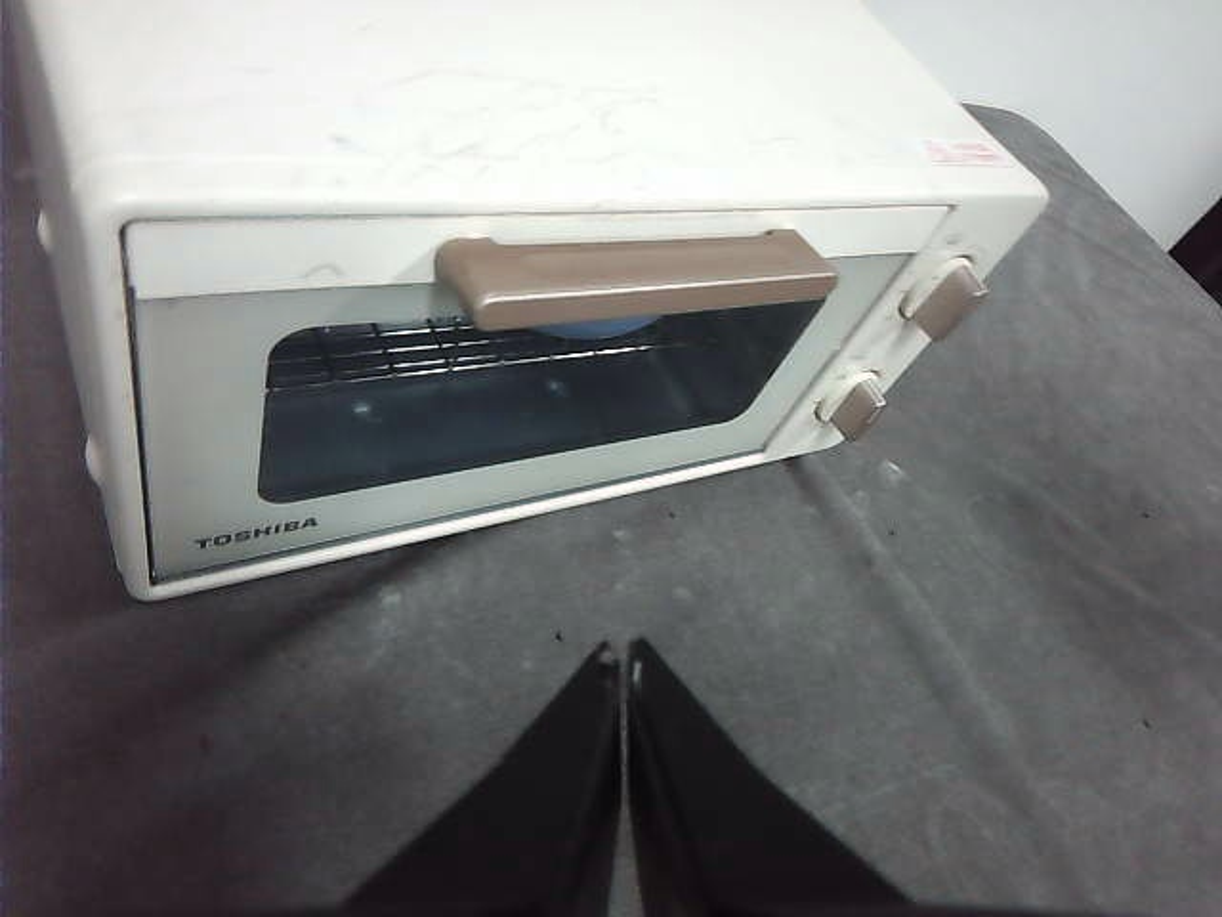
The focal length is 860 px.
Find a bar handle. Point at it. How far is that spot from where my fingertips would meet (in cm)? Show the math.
Where the fingertips would meet: at (632, 668), depth ≈ 12.3 cm
Bar handle: at (569, 281), depth ≈ 24.3 cm
Ahead = object depth - fingertip depth = 24.3 - 12.3 = 12.0 cm
Right of the fingertips ≈ -1.7 cm
Down from the fingertips ≈ -7.9 cm
Distance = √(ahead² + right² + down²) = √(12.0² + (-1.7)² + (-7.9)²) = 14.5 cm
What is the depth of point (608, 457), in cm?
41.2
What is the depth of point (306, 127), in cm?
22.0
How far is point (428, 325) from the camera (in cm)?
27.6
